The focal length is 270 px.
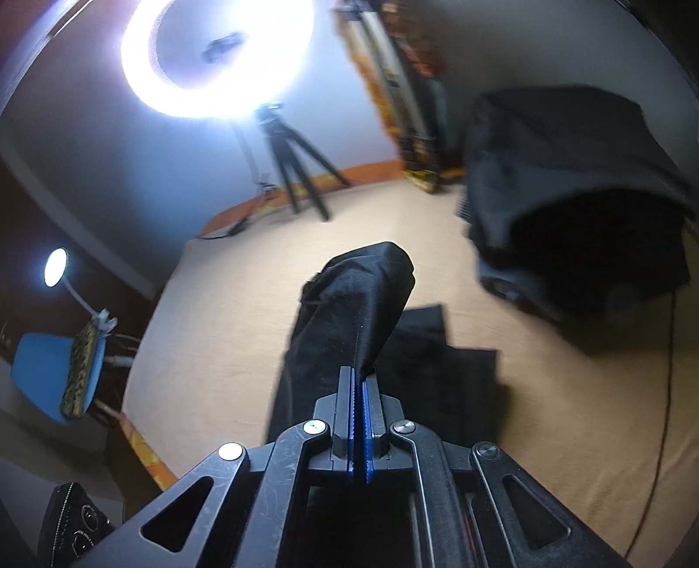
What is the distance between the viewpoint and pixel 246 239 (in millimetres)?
488

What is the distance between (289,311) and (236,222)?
0.344 meters

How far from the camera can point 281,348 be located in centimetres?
30.8

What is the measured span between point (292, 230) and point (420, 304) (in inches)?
10.44

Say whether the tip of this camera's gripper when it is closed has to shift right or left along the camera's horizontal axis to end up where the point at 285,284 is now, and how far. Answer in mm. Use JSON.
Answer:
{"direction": "left", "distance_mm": 90}

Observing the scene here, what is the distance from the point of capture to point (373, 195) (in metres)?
0.382

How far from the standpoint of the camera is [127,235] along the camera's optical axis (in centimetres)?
88.8

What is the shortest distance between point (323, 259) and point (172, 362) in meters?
0.338

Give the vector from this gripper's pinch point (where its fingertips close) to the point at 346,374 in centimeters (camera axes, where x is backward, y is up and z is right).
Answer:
(1.6, 0.6, -0.3)

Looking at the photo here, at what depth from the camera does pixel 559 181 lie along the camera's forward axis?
0.130 meters

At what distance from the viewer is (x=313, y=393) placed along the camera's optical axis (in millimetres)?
136

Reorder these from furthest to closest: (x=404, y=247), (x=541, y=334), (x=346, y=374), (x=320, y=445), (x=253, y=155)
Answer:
(x=253, y=155) > (x=404, y=247) > (x=541, y=334) > (x=346, y=374) > (x=320, y=445)

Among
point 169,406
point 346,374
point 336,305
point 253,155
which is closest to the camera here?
point 346,374

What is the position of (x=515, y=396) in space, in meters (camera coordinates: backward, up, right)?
(-0.179, -0.074, 0.131)

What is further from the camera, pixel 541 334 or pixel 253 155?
pixel 253 155

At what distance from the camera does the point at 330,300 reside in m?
0.158

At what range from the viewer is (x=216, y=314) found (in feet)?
1.343

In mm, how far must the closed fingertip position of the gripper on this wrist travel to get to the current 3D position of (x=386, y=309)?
39

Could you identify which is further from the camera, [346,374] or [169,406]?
[169,406]

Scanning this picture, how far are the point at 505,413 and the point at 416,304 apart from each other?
13.4 centimetres

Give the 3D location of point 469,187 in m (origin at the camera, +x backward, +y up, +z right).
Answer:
(-0.213, 0.105, 0.107)

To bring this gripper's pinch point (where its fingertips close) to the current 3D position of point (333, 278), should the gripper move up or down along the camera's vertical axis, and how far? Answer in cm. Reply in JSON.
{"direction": "up", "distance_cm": 5.2}

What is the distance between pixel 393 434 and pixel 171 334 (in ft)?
1.758

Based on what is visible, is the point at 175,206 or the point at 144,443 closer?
the point at 144,443

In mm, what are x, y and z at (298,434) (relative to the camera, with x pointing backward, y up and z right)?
(-74, -40, -16)

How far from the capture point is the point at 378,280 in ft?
0.490

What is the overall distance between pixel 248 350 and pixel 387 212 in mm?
259
